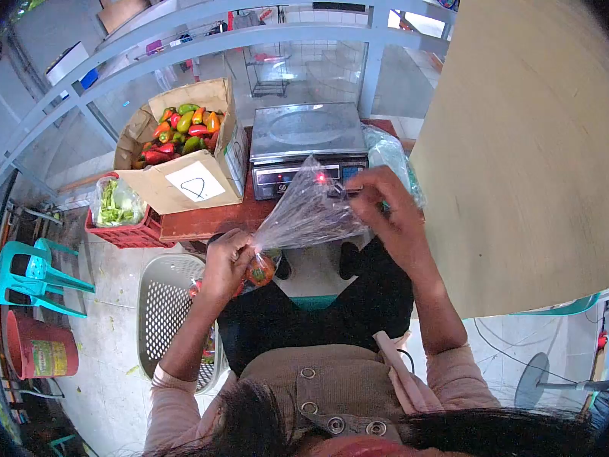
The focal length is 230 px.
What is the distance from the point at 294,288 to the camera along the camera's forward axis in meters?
1.025

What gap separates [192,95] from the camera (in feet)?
2.034

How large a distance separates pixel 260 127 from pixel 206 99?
0.731 feet

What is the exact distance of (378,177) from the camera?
0.243 m

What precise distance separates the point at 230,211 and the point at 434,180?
61.4 centimetres

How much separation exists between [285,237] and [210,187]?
313 mm

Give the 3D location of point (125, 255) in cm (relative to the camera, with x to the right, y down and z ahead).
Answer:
(-107.2, 16.8, 109.2)

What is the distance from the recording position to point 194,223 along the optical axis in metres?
0.685

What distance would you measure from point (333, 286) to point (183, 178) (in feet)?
2.408

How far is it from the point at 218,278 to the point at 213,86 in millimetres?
621

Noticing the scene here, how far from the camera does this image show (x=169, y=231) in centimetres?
67.8

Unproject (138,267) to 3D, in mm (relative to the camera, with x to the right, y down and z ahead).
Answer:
(-947, 229, 1081)

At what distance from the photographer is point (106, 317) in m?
0.933

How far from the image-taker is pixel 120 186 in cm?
74.8

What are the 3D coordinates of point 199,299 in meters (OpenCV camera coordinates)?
(-0.158, 0.108, 0.318)

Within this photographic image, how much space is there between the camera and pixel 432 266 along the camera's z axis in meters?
0.243

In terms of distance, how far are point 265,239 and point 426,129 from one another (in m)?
0.553

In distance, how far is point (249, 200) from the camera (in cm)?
70.9
